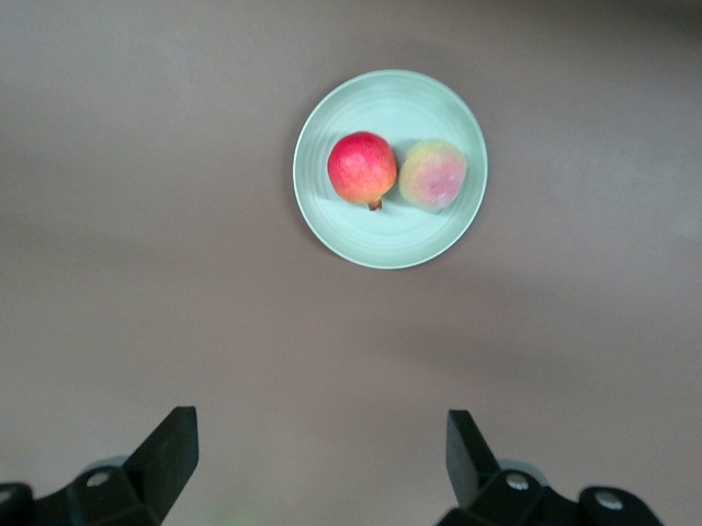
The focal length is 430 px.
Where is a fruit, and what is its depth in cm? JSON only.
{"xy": [362, 167], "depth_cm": 43.6}
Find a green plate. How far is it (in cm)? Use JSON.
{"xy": [406, 106], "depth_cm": 49.2}
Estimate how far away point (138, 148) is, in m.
0.505
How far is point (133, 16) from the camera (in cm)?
47.1
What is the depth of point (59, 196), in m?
0.517
